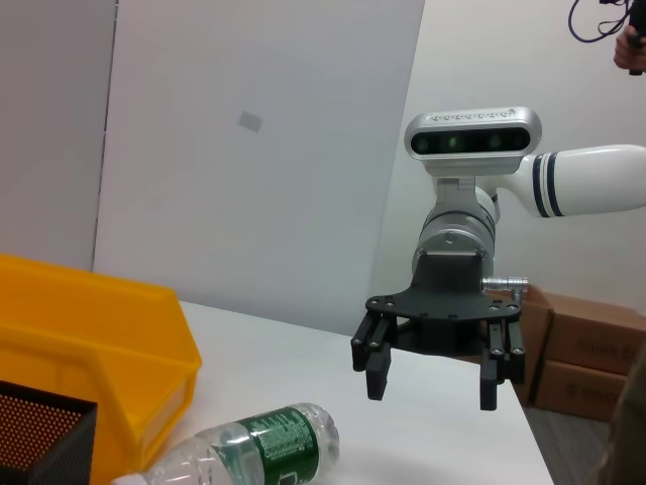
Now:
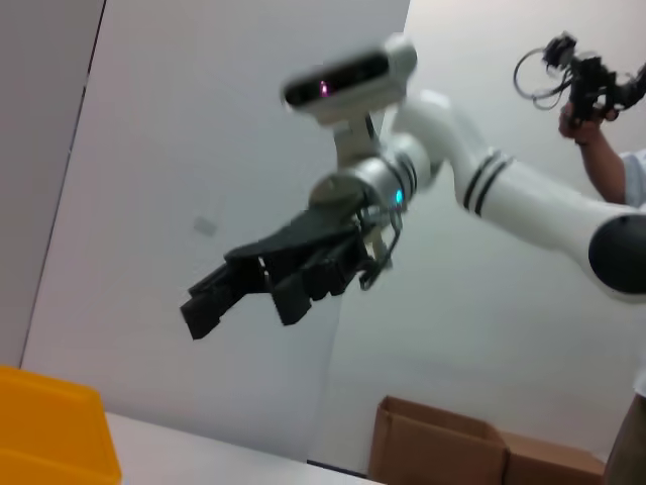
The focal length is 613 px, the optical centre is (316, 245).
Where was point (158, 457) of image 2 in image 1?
[228, 338]
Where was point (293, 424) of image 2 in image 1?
[346, 304]
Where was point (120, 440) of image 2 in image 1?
[192, 324]
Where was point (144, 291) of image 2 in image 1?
[198, 187]
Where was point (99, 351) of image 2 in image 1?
[163, 244]
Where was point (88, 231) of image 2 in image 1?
[139, 132]
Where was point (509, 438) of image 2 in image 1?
[553, 298]
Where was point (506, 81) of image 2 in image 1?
out of view
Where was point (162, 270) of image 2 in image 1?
[212, 166]
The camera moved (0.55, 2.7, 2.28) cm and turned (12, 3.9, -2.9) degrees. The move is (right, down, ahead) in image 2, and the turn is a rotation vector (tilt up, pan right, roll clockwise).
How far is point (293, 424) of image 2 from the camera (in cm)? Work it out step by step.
Match in image 1: (346, 304)
Lens distortion: small
With the camera's turn undone = (346, 304) rotated by (-12, -3.9, 2.9) degrees = (298, 439)
Shift in y = 439 - 424 = 15 px
Pixels from centre = 439 - 245 = 194 px
Depth = (focal length * move down - pixels from centre * move ahead) / shift = (613 * 2.7 - 194 * 2.28) / 15 = (1655.1 - 442.32) / 15 = 1212.78 / 15 = 80.9 cm
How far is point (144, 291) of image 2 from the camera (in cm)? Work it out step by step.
Match in image 1: (198, 187)
Lens distortion: small
With the camera's turn undone = (198, 187) rotated by (-12, -3.9, 2.9) degrees = (154, 309)
Shift in y = 309 - 291 = 18 px
Pixels from centre = 309 - 245 = 64 px
Depth = (focal length * move down - pixels from centre * move ahead) / shift = (613 * 2.7 - 64 * 2.28) / 18 = (1655.1 - 145.92) / 18 = 1509.18 / 18 = 83.8 cm
